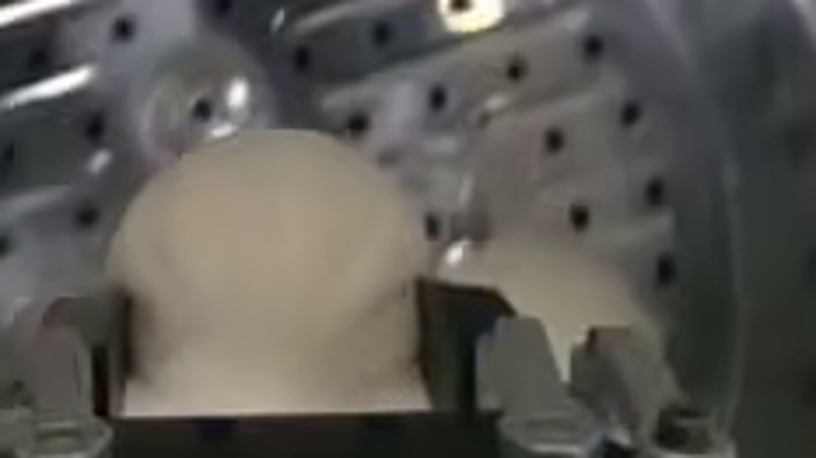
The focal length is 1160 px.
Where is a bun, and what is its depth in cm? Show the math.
Position in the image: (257, 253)
Edges: (113, 272), (425, 272)
Size in pixels = 425 − 113 = 312 px
True size ≈ 6.1 cm
Depth = focal length × true size ÷ size in pixels = 1160 × 6.1 ÷ 312 = 22.7 cm
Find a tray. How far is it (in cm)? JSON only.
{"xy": [8, 106], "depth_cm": 32.5}
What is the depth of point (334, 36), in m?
0.340
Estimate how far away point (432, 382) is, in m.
0.217
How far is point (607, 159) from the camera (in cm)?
34.1
